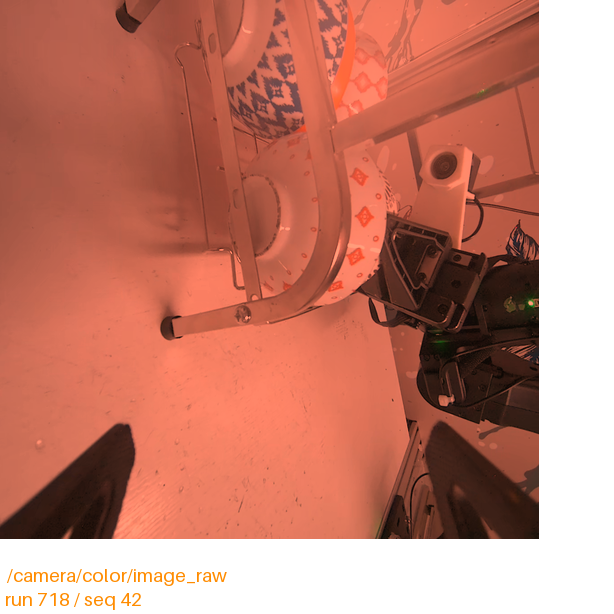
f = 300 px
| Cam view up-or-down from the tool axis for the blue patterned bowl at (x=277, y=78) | up |
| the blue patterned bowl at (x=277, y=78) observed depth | 8 inches |
